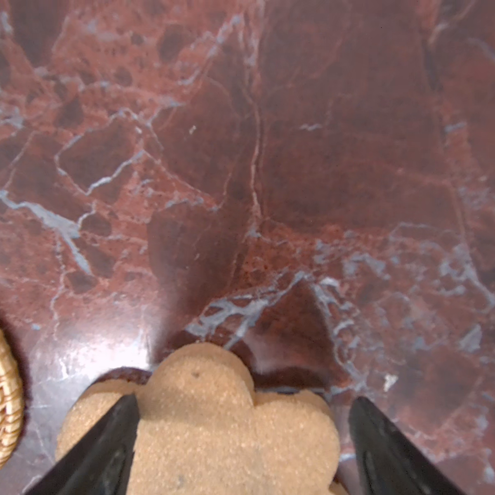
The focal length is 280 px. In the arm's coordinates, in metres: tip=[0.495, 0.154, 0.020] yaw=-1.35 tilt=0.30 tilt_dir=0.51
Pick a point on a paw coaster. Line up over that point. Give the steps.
Paw coaster: at (223, 439)
Spot straight below the gripper: (236, 408)
Error right in the image ≈ -0.005 m
Error up in the image ≈ -0.012 m
Image right, in the arm's axes = (cos(yaw), sin(yaw)) = (cos(-1.35), sin(-1.35)) = (0.219, -0.976)
Image up, in the arm's axes = (-sin(yaw), cos(yaw)) = (0.976, 0.219)
Move = error right * image right + error up * image up = -0.005 * (0.219, -0.976) + (-0.012) * (0.976, 0.219) = (-0.013, 0.002) m
New position = tip + move = (0.495, 0.154) + (-0.013, 0.002) = (0.482, 0.156) m
Length of the move = sqrt((-0.013)^2 + 0.002^2) = 0.013 m
Lined up before the move (within 0.02 m)? 0.013 < 0.02, so yes
